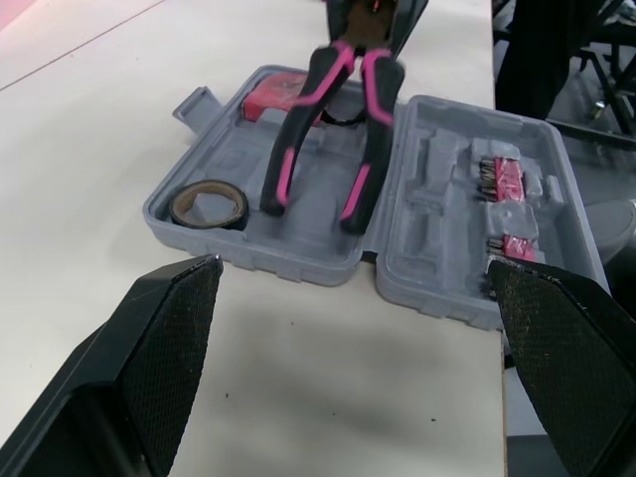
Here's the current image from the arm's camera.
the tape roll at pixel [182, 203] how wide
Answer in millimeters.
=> 44 mm
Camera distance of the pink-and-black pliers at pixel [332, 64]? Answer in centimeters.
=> 20.2 cm
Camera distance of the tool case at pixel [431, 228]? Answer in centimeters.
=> 23.4 cm
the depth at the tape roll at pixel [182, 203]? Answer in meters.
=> 0.224 m
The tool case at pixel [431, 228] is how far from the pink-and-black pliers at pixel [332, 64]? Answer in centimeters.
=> 10.9 cm
